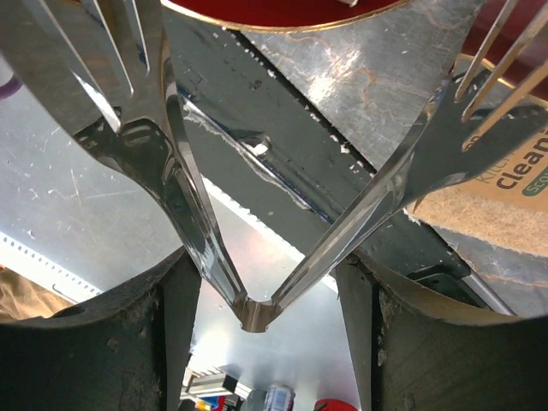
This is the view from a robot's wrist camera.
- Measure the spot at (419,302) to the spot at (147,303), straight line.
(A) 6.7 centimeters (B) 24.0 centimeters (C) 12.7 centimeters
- A
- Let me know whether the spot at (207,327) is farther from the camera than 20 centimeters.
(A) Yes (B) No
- A
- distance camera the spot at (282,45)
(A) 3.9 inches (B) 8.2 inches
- B
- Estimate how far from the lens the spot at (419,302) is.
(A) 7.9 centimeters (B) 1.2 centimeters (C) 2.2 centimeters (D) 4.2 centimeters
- A
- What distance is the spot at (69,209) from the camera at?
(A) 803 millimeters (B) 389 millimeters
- B
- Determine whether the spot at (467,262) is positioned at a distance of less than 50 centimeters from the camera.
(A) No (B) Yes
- B
